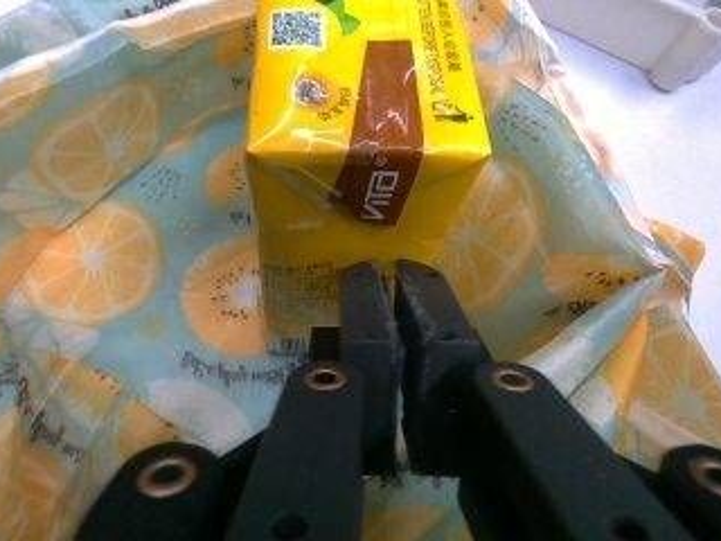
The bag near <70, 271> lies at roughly 170 millimetres from the camera.
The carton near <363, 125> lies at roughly 69 millimetres from the camera.
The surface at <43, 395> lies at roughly 134 millimetres from the camera.
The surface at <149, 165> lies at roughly 192 millimetres from the camera.
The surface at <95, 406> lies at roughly 139 millimetres from the camera.
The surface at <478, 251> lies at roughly 142 millimetres from the camera.
